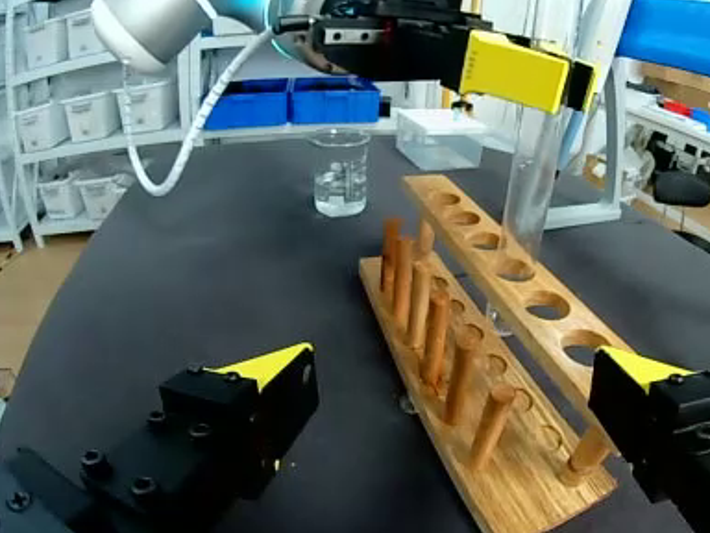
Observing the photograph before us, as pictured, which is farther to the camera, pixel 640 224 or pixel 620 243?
pixel 640 224

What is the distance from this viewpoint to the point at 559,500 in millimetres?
140

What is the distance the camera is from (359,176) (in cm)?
40.8

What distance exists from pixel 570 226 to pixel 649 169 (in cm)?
284.8

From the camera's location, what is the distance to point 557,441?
0.168 m

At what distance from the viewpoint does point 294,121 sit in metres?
1.666

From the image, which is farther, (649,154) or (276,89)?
(649,154)

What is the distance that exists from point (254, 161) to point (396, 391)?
467mm

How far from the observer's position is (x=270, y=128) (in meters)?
1.678

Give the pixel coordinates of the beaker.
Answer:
(342, 174)

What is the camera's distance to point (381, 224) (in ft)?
1.341

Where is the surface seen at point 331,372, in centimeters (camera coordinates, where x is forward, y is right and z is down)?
(24.4, -1.7, 6.7)

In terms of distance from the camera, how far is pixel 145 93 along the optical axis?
5.086 ft

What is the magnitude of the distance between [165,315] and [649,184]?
11.120 ft

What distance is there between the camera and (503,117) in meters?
2.389

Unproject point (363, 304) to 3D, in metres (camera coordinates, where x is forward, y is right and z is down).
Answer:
(0.300, 0.006, 0.029)

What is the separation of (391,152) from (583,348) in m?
0.466

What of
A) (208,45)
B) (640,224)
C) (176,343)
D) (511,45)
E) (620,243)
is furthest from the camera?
(208,45)
